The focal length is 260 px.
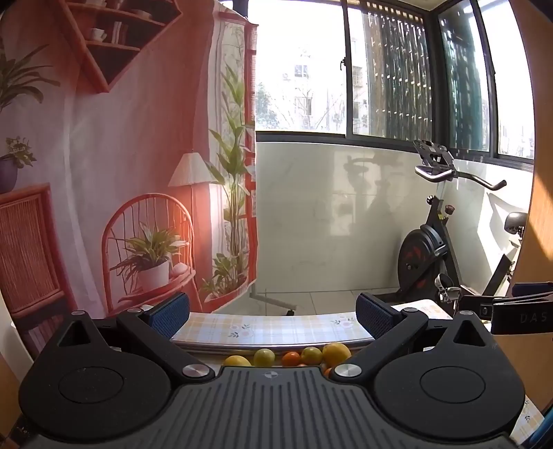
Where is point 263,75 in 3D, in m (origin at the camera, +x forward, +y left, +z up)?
(1.423, 0.055, 1.007)

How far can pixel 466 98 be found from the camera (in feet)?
3.882

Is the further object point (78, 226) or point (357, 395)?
point (78, 226)

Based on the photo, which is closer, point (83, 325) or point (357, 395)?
point (357, 395)

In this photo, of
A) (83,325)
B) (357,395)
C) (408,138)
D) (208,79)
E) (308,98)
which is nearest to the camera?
(357,395)

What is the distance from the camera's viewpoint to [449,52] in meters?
1.218

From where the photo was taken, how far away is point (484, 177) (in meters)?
1.017

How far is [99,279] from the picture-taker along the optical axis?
63.5cm

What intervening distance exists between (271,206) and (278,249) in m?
0.276

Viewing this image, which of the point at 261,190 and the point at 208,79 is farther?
the point at 261,190

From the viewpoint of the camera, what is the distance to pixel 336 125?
1543 millimetres

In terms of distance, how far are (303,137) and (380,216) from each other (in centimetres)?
71.2

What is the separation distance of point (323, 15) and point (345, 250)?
1.676 metres

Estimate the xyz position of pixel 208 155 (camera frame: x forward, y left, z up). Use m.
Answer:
(0.992, 0.259, 0.318)

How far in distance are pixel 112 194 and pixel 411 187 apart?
1.666 metres

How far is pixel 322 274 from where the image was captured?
1.698m

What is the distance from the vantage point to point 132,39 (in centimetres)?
54.5

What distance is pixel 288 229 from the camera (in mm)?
1591

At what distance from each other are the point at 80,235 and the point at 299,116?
140.6 cm

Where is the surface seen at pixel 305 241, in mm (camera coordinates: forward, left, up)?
(1622, -206, -48)

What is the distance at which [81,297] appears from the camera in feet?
1.881

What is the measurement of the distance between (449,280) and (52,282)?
1404mm

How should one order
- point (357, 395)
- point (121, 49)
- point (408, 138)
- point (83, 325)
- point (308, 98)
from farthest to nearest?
point (408, 138) > point (308, 98) > point (121, 49) > point (83, 325) > point (357, 395)
